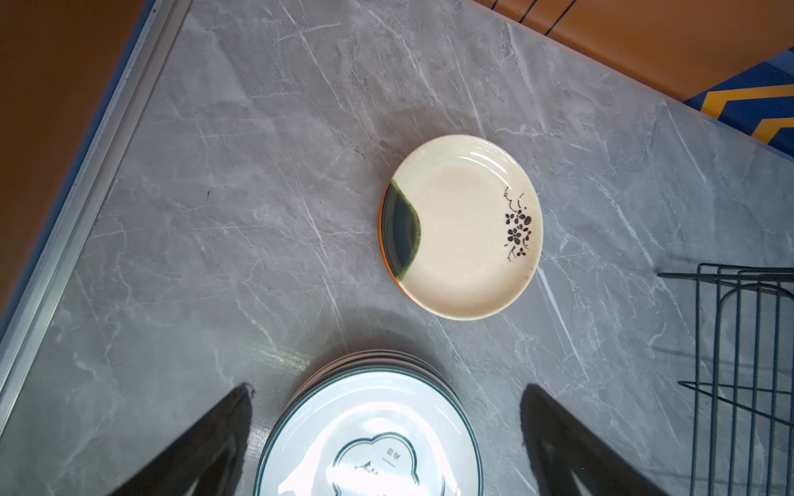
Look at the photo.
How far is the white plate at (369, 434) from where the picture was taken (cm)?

23.2 cm

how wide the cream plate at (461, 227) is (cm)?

15.4 cm

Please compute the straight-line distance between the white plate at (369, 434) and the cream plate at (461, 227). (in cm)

18.8 cm

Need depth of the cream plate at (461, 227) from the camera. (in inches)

10.5 in

